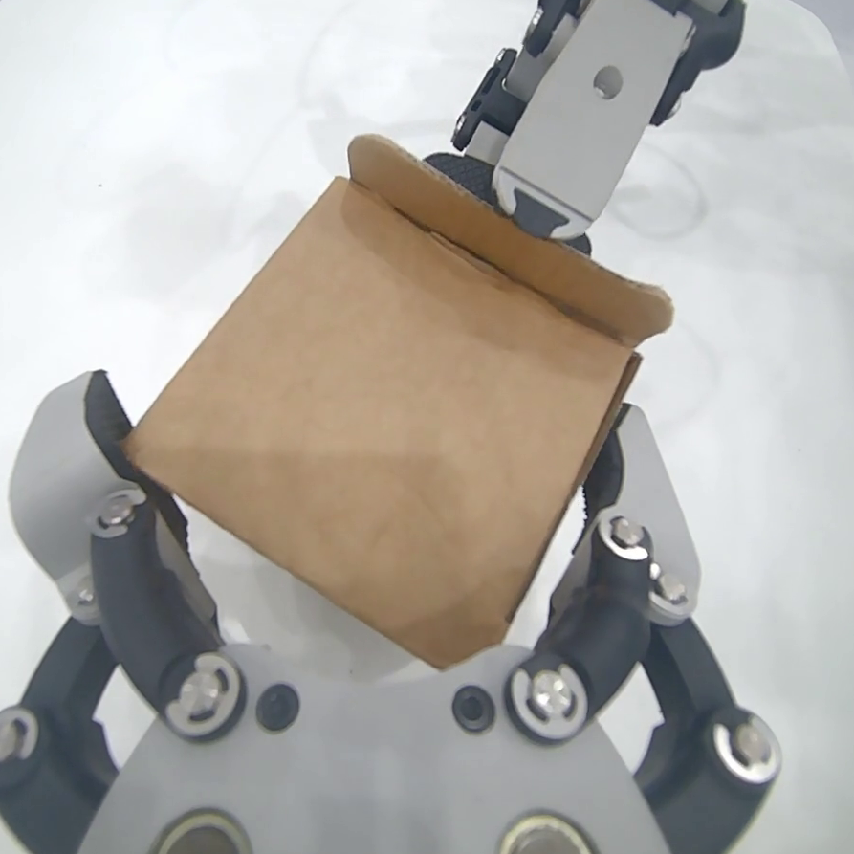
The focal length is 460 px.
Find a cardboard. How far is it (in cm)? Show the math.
Position in the image: (403, 404)
Endpoints: (233, 305), (573, 492)
Span in pixels = sqrt((573 - 233)**2 + (492 - 305)**2) = 388 px
Physical span ~ 8.5 cm
Depth = focal length * physical span / span in pixels = 460 * 8.5 / 388 = 10.1 cm
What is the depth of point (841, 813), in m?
0.144
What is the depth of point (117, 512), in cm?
8.0
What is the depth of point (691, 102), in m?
0.295
